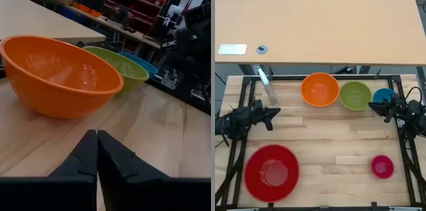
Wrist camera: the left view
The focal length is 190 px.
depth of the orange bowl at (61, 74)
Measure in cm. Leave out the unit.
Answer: 40.8
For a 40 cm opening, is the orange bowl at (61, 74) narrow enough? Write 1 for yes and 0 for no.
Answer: 1
